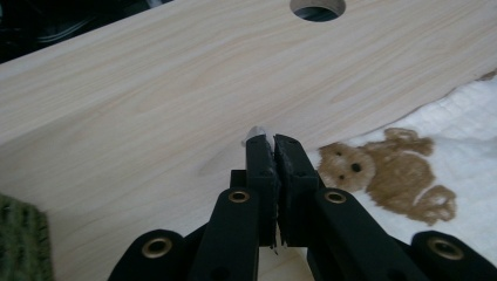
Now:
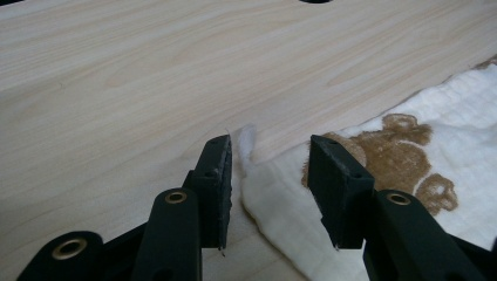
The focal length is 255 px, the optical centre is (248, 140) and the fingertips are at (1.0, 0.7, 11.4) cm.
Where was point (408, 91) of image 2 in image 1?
[409, 106]
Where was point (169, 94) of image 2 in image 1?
[188, 117]
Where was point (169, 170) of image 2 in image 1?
[189, 185]
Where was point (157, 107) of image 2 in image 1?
[178, 129]
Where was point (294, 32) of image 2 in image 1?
[301, 51]
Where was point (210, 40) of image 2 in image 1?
[223, 64]
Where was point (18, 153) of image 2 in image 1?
[69, 173]
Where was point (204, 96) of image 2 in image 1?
[218, 118]
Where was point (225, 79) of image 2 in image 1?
[237, 100]
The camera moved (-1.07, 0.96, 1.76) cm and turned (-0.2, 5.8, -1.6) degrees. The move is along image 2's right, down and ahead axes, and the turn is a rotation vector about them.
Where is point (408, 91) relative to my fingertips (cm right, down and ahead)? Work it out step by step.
Match in image 1: (409, 106)
Lens distortion: small
With the camera's turn undone = (409, 106) rotated by (0.2, -5.8, 1.6) degrees = (376, 111)
Disparity in x = 376 − 408 = -32 px
Pixels from centre = 376 − 248 = 128 px
Depth = (focal length × move right − pixels from centre × move ahead) ÷ disparity = (255 × (-1.07) − 128 × 1.76) ÷ (-32) = (-272.85 − 225.28) ÷ (-32) = -498.13 ÷ (-32) = 15.6 cm
Right of the camera = (x − centre x) × depth ÷ focal length = (408 − 248) × 15.6 ÷ 255 = 9.8 cm
Down from the camera = (y − centre y) × depth ÷ focal length = (91 − 140) × 15.6 ÷ 255 = -3.0 cm
From the fingertips = (right, down, depth) − fingertips = (9.8, -3.0, 15.6) − (1.0, 0.7, 11.4) = (8.8, -3.7, 4.2) cm
Between the fingers? no
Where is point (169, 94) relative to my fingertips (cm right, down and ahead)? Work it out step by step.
Match in image 1: (188, 117)
Lens distortion: small
With the camera's turn undone = (188, 117) rotated by (0.2, -5.8, 1.6) degrees = (161, 113)
Disparity in y = 113 − 94 = 19 px
Pixels from centre = 113 − 140 = -27 px
Depth = (focal length × move down − pixels from centre × move ahead) ÷ disparity = (255 × 0.96 − (-27) × 1.76) ÷ 19 = (244.8 − (-47.52)) ÷ 19 = 292.32 ÷ 19 = 15.4 cm
Right of the camera = (x − centre x) × depth ÷ focal length = (169 − 248) × 15.4 ÷ 255 = -4.8 cm
Down from the camera = (y − centre y) × depth ÷ focal length = (94 − 140) × 15.4 ÷ 255 = -2.8 cm
From the fingertips = (right, down, depth) − fingertips = (-4.8, -2.8, 15.4) − (1.0, 0.7, 11.4) = (-5.8, -3.5, 4.0) cm
Between the fingers? no
